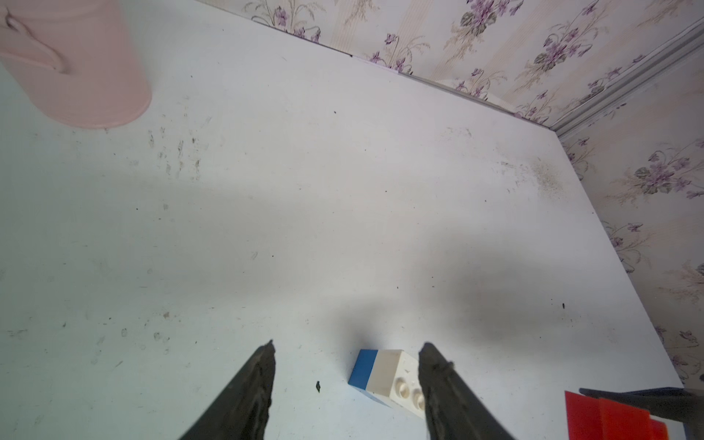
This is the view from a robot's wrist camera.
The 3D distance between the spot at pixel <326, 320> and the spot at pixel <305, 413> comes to 7.4 cm.
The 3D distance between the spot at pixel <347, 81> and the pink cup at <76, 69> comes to 32.6 cm.
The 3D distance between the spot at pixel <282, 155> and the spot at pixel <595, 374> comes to 54.6 cm.
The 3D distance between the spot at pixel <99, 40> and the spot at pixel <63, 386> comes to 23.9 cm.
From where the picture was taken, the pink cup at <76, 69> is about 19.2 cm away.
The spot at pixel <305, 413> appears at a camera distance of 21.6 cm.
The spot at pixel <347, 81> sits 41.7 cm from the camera.
